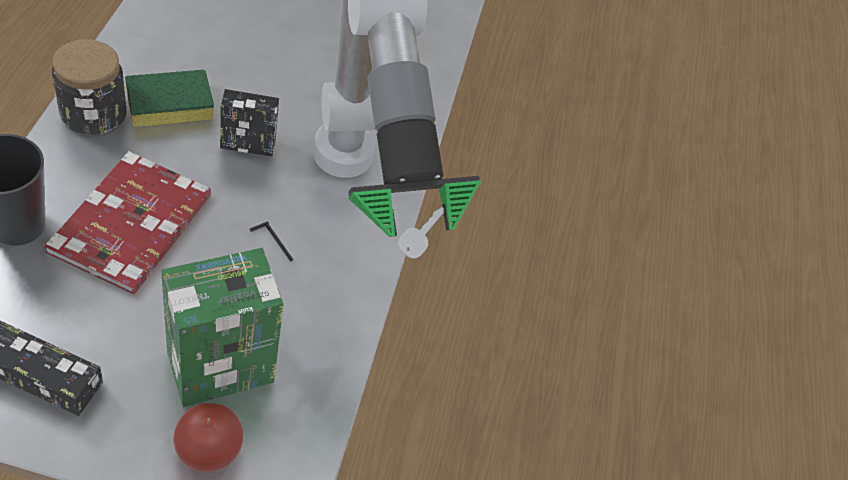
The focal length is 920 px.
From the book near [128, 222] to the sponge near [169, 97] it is 19.9 cm.
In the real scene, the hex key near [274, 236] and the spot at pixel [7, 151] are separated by 31.7 cm, point to point.
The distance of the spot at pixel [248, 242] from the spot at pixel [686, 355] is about 137.0 cm.
